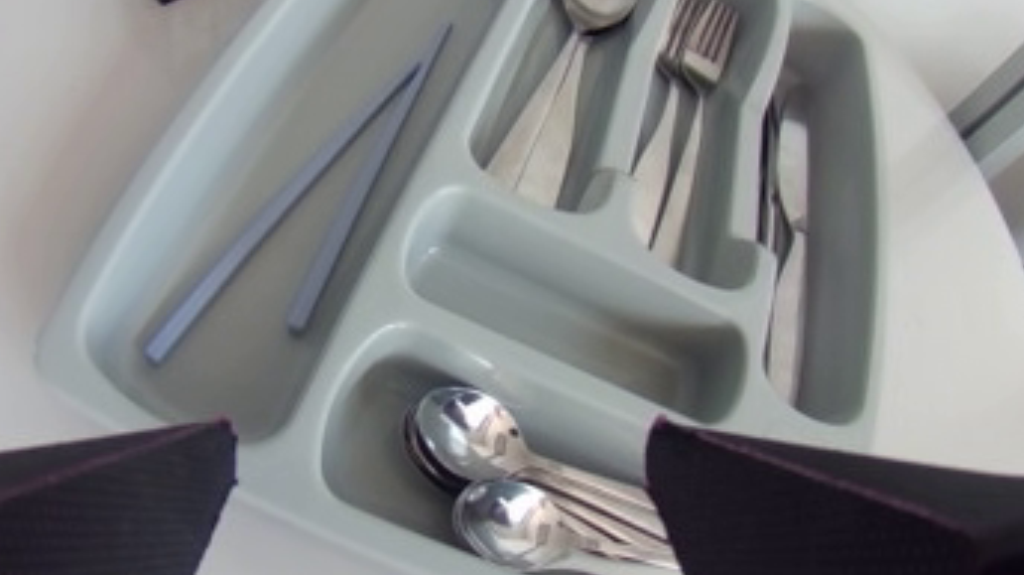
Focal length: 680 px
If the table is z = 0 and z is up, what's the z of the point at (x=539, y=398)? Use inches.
1.3 inches.

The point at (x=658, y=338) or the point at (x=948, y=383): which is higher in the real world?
The point at (x=658, y=338).

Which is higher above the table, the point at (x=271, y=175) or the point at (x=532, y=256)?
The point at (x=532, y=256).

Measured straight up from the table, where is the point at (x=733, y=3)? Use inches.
1.3 inches.

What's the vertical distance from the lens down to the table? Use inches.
8.9 inches.

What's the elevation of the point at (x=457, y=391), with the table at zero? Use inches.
1.0 inches.

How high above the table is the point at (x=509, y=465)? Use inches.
0.7 inches.

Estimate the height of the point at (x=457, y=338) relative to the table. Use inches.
1.6 inches.

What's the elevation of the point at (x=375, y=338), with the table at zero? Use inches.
1.6 inches.

